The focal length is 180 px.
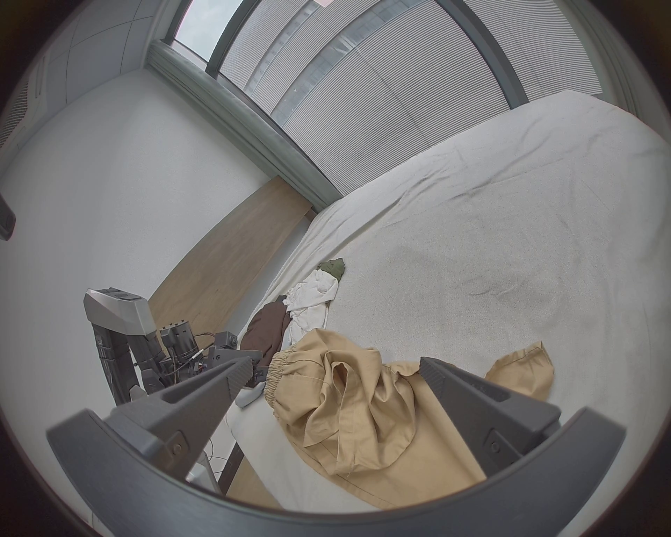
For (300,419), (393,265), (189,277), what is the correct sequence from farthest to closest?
(189,277), (393,265), (300,419)

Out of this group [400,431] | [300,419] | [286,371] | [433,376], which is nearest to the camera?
[433,376]

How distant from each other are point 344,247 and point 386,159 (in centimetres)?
84.4

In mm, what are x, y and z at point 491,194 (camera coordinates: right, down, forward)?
(368, -174, 322)

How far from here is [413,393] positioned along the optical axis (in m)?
0.19

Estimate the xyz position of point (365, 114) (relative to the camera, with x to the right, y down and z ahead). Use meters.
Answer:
(0.194, -0.983, 0.929)

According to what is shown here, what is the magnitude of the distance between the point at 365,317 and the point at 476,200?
386mm

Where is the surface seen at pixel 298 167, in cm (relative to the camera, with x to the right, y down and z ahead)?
(-26.4, -73.9, 120.4)

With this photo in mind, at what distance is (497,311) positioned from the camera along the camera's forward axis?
0.20 meters

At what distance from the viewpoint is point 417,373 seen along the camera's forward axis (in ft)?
0.62

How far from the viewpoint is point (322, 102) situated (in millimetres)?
945

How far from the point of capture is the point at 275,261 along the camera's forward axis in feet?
3.89

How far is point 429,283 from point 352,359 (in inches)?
7.92

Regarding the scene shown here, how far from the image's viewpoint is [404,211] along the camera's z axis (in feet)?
1.81

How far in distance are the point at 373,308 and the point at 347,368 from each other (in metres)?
0.18

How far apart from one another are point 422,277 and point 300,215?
3.951ft

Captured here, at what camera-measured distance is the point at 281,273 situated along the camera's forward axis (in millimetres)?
1048

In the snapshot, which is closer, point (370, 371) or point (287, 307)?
point (370, 371)

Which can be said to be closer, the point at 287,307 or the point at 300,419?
the point at 300,419

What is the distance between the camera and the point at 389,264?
441 mm

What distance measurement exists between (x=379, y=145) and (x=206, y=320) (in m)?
1.47

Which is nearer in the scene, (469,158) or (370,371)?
(370,371)

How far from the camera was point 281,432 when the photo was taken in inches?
11.66
